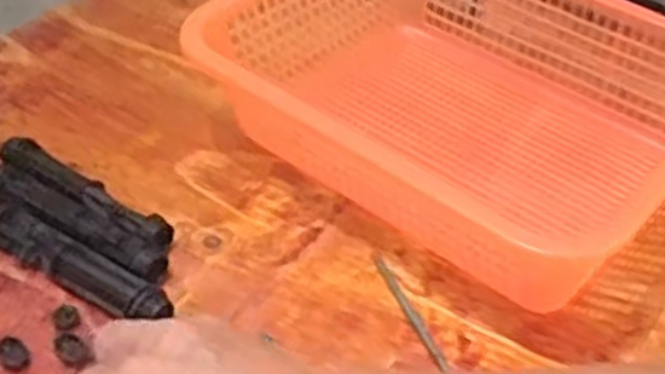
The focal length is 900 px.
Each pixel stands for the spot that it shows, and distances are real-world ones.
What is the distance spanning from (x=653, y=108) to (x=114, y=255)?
38.2 cm

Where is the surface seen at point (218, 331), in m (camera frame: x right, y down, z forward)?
(-0.052, 0.067, 0.455)

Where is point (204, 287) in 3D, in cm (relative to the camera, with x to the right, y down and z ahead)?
(-7.4, 5.9, 57.5)

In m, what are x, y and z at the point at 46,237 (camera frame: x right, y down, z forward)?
(-0.170, 0.029, 0.589)

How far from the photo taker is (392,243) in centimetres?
59.4

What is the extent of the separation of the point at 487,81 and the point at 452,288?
0.719ft

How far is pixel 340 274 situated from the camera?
1.900 ft

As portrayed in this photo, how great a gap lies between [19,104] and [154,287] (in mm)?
241

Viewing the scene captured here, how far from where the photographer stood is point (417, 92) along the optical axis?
2.352 feet

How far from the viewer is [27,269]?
1.947 feet

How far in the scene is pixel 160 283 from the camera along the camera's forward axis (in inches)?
22.77

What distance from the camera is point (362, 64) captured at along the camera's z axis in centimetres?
72.9

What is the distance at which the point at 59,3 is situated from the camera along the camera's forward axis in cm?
80.7

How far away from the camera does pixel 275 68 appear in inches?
26.79

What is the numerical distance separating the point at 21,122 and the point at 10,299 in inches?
6.91

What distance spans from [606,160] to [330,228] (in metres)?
0.204

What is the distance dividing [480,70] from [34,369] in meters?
0.388

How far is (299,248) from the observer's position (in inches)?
23.55
